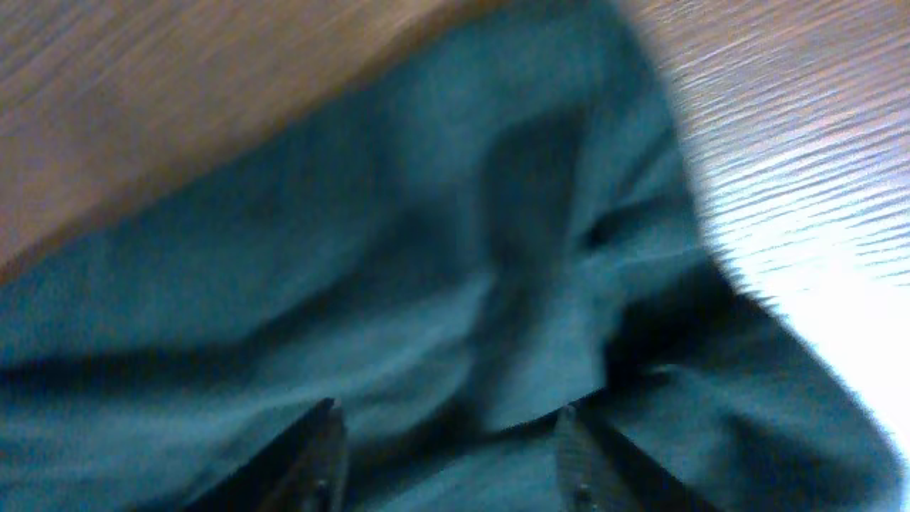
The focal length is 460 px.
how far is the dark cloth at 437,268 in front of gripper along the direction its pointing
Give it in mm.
61 millimeters
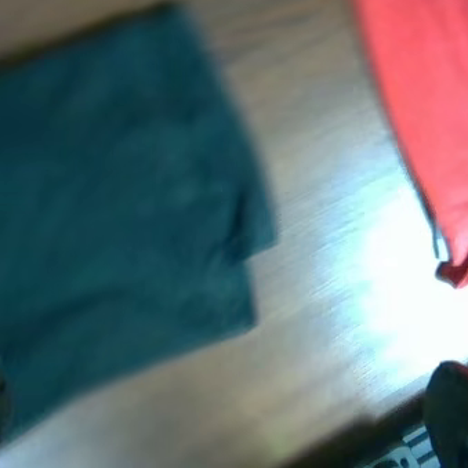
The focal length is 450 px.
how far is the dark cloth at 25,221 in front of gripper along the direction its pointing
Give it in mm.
204 millimeters
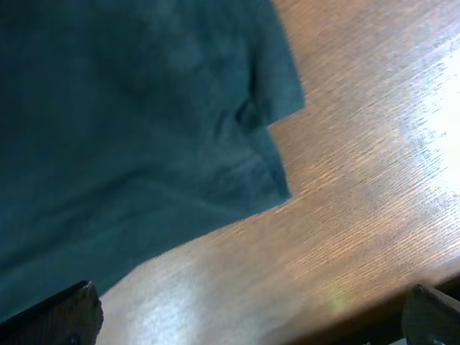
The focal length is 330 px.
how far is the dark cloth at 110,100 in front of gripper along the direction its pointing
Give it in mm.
150 millimeters
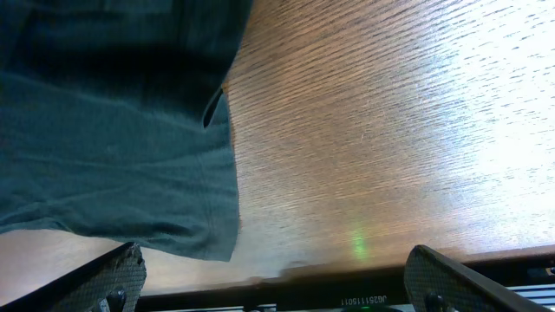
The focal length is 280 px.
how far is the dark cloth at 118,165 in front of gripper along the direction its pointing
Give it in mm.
95 millimeters
